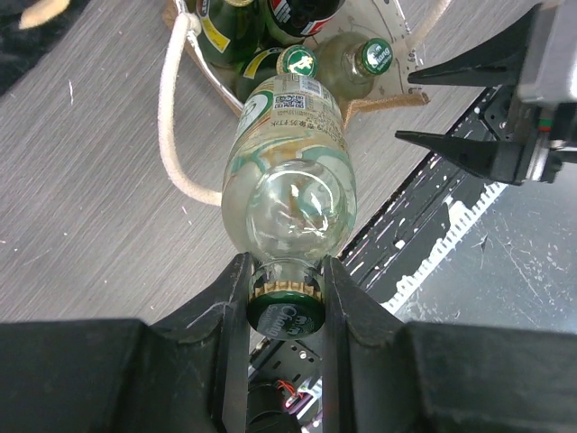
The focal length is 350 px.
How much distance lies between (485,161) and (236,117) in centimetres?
29.2

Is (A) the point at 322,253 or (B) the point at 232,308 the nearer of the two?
(B) the point at 232,308

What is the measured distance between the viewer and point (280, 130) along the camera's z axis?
157 mm

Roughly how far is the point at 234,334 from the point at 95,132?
39.0cm

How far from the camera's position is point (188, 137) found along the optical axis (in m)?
0.417

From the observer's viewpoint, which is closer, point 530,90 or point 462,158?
point 530,90

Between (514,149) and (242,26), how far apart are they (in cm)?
22.3

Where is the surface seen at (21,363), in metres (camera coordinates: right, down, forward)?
(-0.024, 0.013, 0.032)

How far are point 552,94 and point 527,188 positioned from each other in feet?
1.588

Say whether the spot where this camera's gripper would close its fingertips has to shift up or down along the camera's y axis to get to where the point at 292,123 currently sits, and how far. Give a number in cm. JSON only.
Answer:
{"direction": "up", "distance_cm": 6.0}

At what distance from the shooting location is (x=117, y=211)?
419 millimetres

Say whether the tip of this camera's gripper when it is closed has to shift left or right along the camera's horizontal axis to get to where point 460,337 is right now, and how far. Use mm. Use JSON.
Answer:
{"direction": "right", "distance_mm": 19}

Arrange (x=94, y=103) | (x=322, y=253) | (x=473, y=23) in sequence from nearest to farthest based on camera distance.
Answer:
(x=322, y=253), (x=94, y=103), (x=473, y=23)

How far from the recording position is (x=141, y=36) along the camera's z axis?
0.380 metres

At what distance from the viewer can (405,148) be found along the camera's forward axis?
1.585 ft

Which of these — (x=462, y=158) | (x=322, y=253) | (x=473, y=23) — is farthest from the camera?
(x=473, y=23)

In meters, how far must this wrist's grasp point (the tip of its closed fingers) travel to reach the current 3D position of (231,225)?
0.026

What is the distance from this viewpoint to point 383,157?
18.88 inches

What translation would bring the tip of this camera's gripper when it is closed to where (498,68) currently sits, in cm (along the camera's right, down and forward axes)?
(13.2, -11.0, 6.7)

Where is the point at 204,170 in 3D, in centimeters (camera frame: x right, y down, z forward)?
(-10.3, -5.8, 43.0)

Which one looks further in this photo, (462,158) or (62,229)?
(62,229)

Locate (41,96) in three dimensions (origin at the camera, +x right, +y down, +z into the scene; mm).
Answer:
(-264, -131, 373)

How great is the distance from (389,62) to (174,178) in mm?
191

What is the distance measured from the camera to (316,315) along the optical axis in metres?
0.113

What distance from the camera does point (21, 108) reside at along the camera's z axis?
371 millimetres

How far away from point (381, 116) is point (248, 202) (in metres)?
0.374

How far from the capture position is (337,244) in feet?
0.493
